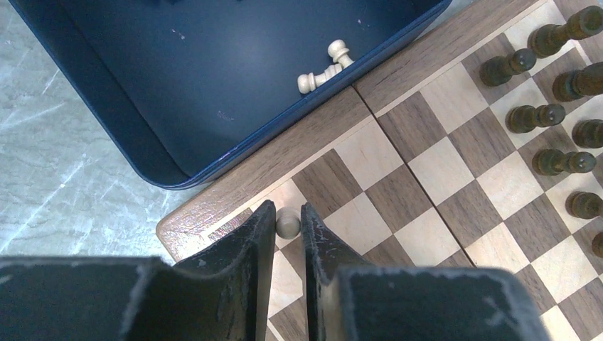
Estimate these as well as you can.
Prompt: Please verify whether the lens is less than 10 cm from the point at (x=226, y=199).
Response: nope

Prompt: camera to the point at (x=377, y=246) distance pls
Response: Around 17.9 cm.

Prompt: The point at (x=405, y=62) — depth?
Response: It's 17.3 cm away.

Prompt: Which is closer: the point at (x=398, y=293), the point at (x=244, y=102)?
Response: That would be the point at (x=398, y=293).

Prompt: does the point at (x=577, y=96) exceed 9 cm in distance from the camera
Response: yep

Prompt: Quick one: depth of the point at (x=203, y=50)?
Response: The camera is 19.4 cm from the point at (x=203, y=50).

